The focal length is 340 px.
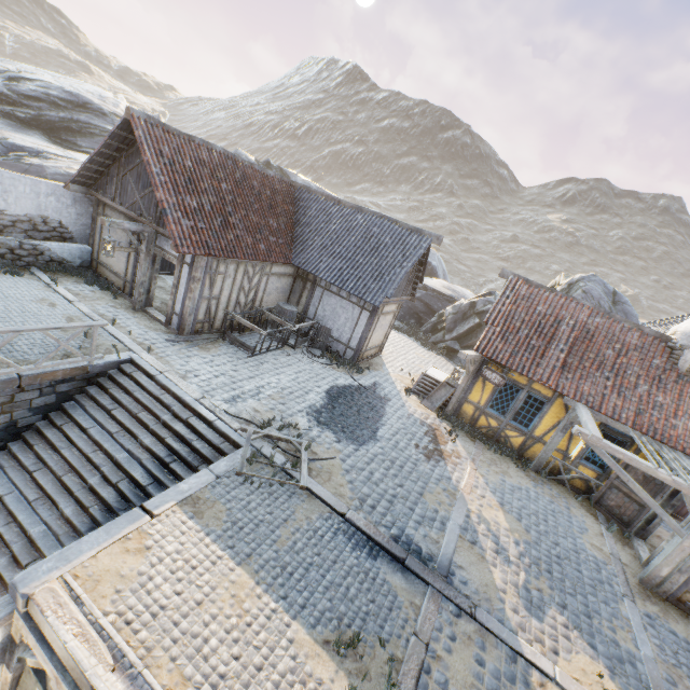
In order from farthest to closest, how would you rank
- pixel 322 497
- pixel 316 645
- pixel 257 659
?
pixel 322 497, pixel 316 645, pixel 257 659

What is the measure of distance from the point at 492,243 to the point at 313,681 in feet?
260

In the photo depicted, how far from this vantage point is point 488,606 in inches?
258

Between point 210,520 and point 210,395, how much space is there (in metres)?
3.85

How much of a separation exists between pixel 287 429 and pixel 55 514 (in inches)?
199

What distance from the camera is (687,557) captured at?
825cm

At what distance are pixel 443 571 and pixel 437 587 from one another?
0.49 meters

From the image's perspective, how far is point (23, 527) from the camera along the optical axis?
22.8 feet

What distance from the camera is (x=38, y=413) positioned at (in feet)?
27.0

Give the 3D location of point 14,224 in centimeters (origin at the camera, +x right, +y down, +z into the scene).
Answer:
(-1114, -405, 1163)

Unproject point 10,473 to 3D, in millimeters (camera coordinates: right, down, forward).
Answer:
(-7342, 2826, 7566)

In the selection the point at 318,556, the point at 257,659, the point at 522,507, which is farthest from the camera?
the point at 522,507

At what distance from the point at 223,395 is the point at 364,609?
6.10m

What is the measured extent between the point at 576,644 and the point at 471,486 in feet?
12.4

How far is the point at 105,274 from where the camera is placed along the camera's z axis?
42.8 feet

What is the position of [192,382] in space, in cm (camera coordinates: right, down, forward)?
(-422, 103, 955)

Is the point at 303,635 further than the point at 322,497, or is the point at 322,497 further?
the point at 322,497

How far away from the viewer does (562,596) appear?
24.4ft

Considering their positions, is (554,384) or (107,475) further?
(554,384)

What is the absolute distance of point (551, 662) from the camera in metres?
5.95

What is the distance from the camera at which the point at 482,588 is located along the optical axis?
6.89 metres

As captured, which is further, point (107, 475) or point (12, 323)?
point (12, 323)

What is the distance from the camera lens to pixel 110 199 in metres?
11.7
